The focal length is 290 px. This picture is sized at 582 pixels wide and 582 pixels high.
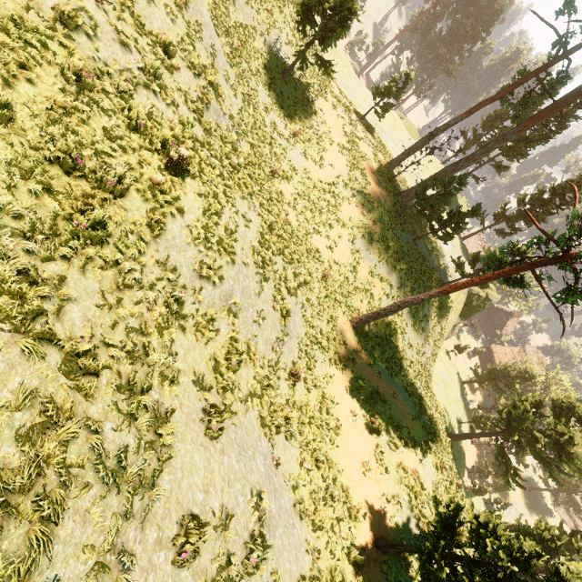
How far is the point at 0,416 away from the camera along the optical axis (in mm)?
2740

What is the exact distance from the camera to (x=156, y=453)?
4215mm

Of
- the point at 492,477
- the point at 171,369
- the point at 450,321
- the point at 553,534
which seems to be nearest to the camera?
the point at 171,369

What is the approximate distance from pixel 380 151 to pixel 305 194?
16021 millimetres

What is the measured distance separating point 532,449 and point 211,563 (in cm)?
3186

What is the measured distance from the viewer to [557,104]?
2222 centimetres

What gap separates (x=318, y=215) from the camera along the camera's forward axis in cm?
2119

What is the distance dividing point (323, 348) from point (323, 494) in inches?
277

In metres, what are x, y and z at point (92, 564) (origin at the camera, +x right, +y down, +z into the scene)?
(-1.98, 2.72, 2.90)

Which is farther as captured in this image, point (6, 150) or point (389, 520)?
point (389, 520)

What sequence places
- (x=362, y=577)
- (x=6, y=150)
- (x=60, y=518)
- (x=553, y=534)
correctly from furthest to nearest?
1. (x=553, y=534)
2. (x=362, y=577)
3. (x=6, y=150)
4. (x=60, y=518)

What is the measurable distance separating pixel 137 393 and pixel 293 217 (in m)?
15.7

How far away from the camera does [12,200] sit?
4023 mm

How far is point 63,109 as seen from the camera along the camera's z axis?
5.23m

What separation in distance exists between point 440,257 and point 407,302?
2101cm

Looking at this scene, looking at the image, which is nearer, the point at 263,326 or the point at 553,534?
the point at 263,326

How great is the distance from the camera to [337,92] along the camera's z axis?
30.0m

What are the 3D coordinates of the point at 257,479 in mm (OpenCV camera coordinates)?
(-800, 4549, 7016)

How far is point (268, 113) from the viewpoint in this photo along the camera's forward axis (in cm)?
2017

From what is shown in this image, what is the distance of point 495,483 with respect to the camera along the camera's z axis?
4997cm

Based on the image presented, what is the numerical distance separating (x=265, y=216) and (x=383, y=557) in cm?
1425

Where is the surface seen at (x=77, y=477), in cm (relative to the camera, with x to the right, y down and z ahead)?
(-220, 192, 300)
